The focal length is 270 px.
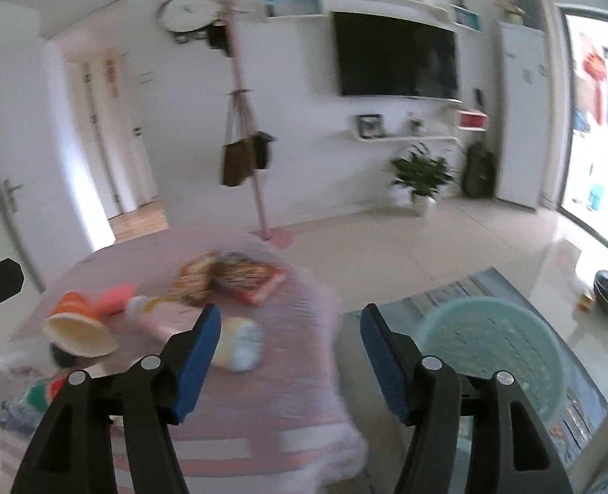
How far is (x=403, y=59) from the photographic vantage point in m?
1.458

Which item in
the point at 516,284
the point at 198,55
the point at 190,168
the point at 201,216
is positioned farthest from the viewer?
the point at 201,216

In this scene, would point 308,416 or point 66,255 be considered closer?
point 308,416

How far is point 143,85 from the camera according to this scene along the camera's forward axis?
4.153 feet

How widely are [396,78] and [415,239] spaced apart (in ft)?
3.711

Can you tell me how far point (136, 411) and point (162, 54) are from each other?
1881 millimetres

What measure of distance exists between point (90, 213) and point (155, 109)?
1087 mm

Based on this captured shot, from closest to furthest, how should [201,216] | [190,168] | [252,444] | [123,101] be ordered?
[252,444], [190,168], [201,216], [123,101]

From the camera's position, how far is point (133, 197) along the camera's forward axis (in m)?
2.795

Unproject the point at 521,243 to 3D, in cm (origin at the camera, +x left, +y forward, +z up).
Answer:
(-158.1, 148.5, 2.4)

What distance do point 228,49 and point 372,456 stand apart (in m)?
1.739

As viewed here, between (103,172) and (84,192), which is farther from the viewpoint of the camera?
(103,172)

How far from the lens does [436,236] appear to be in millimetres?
1684

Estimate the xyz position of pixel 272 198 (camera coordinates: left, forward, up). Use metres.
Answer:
(0.223, 1.876, 0.343)

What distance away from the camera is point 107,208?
2.594 m

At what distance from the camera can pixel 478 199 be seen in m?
2.075

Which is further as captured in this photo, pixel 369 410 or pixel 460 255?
pixel 460 255

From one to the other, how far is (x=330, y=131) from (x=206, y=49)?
99.0 cm

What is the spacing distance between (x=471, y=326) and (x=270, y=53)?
1724 millimetres

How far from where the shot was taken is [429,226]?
179.1cm

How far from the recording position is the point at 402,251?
1.584 meters

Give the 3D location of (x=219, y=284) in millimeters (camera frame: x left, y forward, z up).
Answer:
(103, 316, -46)

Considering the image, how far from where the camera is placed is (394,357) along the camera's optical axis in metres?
0.080
